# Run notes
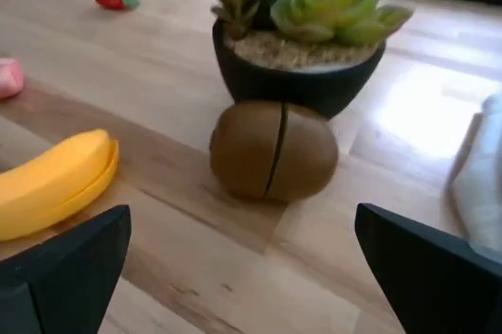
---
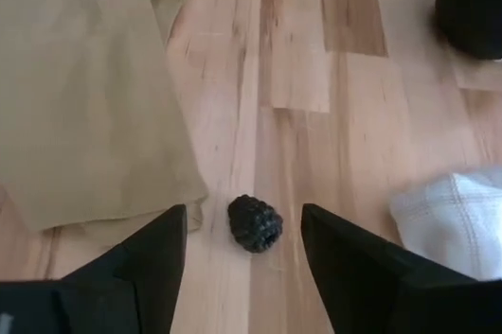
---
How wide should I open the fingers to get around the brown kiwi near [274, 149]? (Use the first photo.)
0.063 meters.

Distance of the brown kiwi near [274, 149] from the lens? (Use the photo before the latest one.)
0.143 meters.

